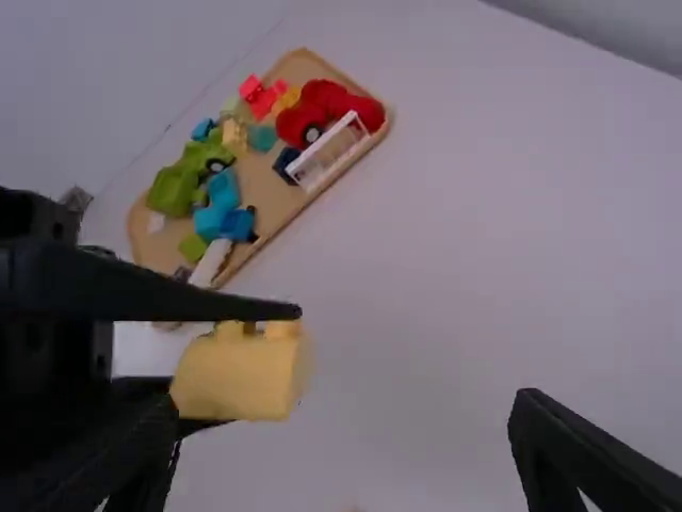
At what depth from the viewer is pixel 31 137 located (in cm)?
65.5

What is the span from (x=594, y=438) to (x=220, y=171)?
1.875 ft

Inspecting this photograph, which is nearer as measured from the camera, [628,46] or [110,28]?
[628,46]

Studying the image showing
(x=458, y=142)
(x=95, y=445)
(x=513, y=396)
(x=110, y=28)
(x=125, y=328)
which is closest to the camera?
(x=95, y=445)

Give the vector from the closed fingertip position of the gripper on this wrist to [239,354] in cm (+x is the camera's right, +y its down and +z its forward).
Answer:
(-2.8, -1.0, 1.5)

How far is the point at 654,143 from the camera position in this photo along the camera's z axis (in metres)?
0.321

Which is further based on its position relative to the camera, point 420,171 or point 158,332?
point 158,332

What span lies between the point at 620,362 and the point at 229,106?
552 millimetres

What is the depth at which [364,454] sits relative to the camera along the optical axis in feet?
1.065

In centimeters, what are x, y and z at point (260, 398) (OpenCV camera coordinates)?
(-2.0, 3.4, 10.4)

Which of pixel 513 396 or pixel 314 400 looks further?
pixel 314 400

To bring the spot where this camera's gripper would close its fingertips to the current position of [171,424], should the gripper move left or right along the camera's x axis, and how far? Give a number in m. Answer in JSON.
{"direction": "left", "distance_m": 0.039}

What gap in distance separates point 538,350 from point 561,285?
5.2cm

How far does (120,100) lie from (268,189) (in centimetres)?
36.0

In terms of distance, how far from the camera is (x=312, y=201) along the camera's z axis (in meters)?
0.475

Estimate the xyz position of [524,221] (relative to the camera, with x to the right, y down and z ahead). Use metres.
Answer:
(0.151, -0.033, 0.344)

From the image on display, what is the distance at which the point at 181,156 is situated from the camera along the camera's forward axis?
612 mm

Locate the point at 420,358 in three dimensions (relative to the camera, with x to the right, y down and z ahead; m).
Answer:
(0.063, 0.079, 0.336)

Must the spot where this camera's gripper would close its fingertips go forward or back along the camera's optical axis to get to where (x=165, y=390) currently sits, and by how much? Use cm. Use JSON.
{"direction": "forward", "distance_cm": 4.6}

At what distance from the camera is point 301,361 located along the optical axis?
0.376 feet

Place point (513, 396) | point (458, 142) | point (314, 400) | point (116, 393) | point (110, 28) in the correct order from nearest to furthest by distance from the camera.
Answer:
point (116, 393) < point (513, 396) < point (314, 400) < point (458, 142) < point (110, 28)

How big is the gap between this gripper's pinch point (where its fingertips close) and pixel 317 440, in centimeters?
28.0

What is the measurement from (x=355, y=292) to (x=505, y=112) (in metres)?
0.226

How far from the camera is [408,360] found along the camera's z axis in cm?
34.1

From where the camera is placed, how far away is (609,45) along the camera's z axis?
400 mm

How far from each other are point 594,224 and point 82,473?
34.9 centimetres

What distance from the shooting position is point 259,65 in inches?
26.52
